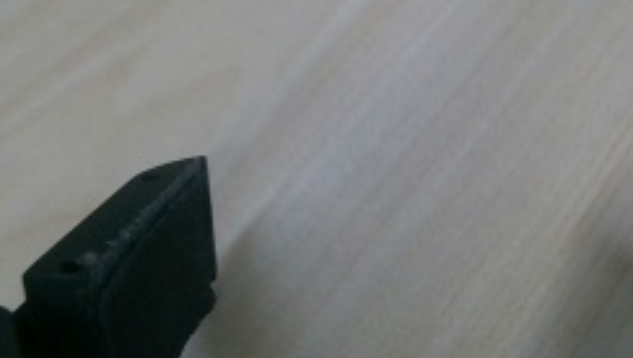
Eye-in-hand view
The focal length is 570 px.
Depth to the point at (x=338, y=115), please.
121 millimeters
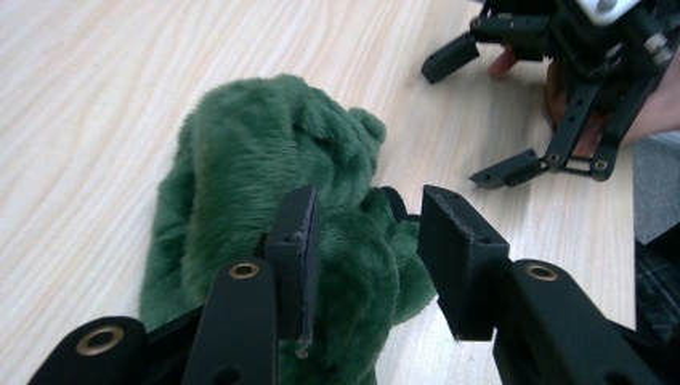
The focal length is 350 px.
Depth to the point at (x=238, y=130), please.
138 millimeters
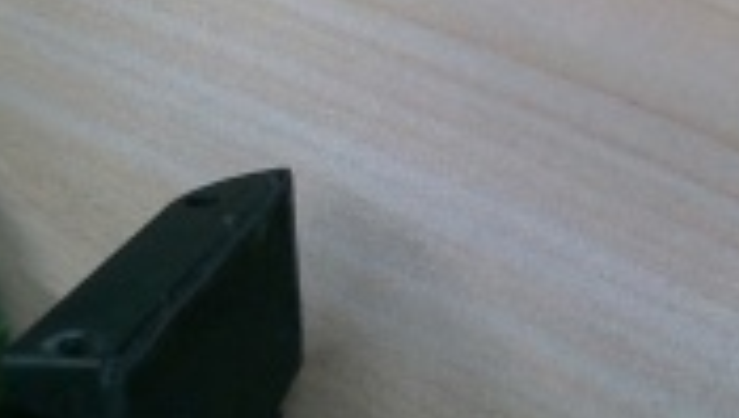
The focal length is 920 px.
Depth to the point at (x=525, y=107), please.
118 millimeters
